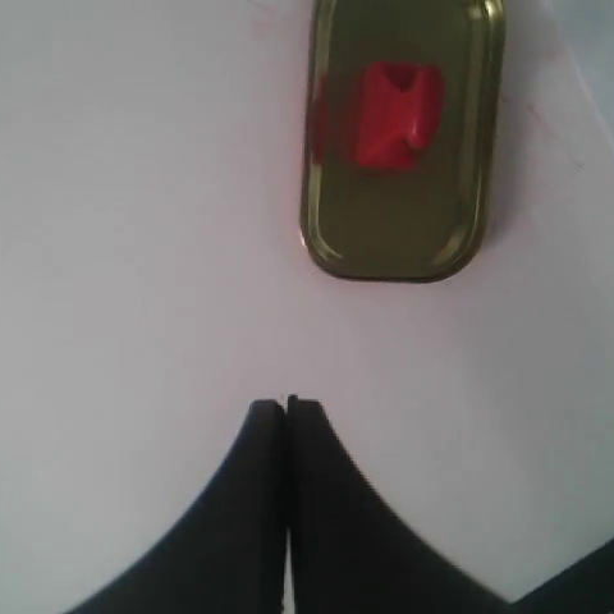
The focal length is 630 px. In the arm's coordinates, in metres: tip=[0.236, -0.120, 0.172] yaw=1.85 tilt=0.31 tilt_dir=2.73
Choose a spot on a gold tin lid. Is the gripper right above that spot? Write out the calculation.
Gold tin lid: pixel (393, 224)
Where the gripper would land: (207, 307)
Error right in the picture ≈ 0.084 m
Error up in the picture ≈ 0.035 m
Picture right, in the arm's axes = (cos(yaw), sin(yaw)) = (cos(1.85), sin(1.85)) = (-0.276, 0.961)
Picture up, in the arm's axes = (-sin(yaw), cos(yaw)) = (-0.961, -0.276)
Move = error right · picture right + error up · picture up = 0.084 · (-0.276, 0.961) + 0.035 · (-0.961, -0.276) = (-0.057, 0.071) m
New position = tip + move = (0.236, -0.120) + (-0.057, 0.071) = (0.179, -0.049) m
Length of the move = √((-0.057)² + 0.071²) = 0.091 m
Lined up (within 0.02 m)? 0.091 ≥ 0.02, so no
